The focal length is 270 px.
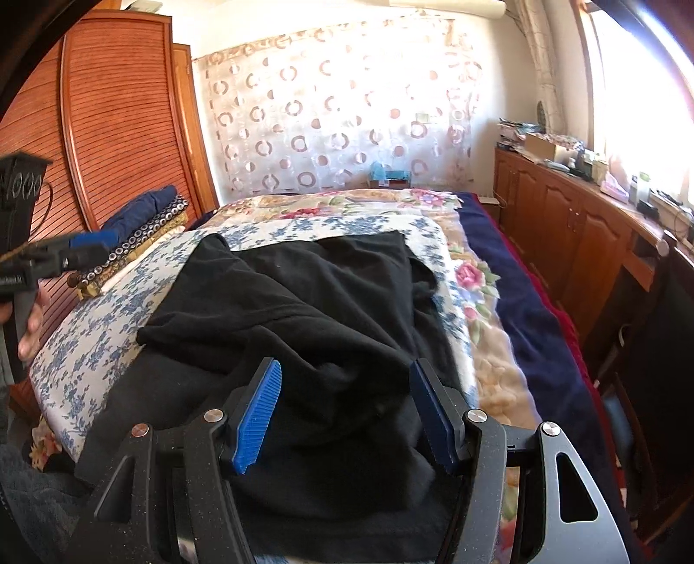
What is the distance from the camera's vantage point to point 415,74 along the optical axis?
1.352 metres

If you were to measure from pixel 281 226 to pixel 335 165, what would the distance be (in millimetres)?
1716

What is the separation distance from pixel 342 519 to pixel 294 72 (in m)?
2.252

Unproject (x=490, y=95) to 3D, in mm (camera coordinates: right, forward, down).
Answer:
(1044, 1326, -1464)

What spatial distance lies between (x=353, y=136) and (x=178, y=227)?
1.659m

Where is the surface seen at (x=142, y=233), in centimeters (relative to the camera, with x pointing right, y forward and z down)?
(-40.5, 41.3, -12.8)

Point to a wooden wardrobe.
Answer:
(113, 113)

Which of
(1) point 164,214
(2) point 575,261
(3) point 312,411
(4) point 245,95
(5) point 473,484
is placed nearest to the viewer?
(5) point 473,484

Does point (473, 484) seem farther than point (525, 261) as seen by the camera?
No

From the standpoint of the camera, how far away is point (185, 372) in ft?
0.582

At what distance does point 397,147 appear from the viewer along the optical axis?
1741 millimetres

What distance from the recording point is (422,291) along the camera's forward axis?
0.239m

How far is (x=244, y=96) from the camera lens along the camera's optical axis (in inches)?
62.11

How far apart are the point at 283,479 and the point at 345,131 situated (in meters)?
2.080

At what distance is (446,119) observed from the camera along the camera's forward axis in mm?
1518

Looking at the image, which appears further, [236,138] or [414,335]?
[236,138]

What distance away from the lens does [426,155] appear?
1.722 meters

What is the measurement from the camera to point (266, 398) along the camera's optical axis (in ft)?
0.311
